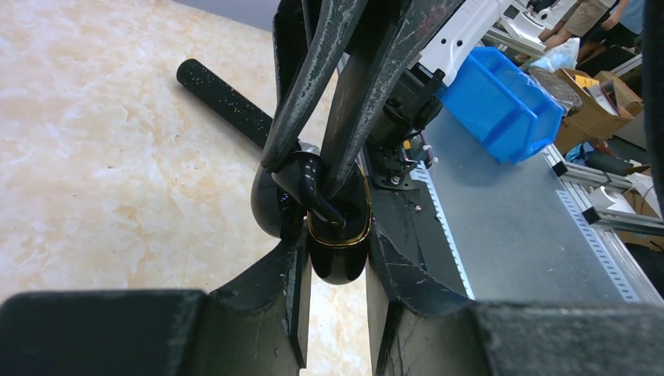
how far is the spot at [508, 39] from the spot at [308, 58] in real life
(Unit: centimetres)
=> 149.2 cm
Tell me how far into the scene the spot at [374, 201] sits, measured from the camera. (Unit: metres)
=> 0.473 m
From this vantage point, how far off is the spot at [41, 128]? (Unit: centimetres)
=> 34.4 cm
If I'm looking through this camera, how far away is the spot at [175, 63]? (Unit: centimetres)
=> 48.2 cm
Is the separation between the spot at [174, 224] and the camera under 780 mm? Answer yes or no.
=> yes
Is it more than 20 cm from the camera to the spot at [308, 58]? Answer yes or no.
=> no
